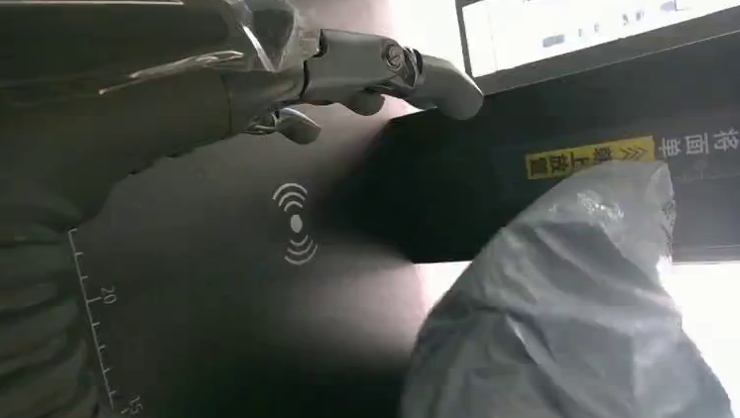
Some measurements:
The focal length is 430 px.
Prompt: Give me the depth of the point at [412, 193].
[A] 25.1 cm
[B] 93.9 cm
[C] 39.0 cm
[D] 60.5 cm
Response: [C]

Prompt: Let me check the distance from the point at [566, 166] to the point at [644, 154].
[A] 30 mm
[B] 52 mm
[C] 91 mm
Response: [B]

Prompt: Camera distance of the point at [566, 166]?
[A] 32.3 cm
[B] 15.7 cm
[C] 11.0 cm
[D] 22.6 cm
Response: [A]

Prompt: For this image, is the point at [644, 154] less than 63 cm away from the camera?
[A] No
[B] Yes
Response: [B]

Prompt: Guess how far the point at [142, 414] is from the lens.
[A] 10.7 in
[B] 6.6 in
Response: [B]

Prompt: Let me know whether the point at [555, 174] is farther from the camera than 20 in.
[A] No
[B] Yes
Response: [A]

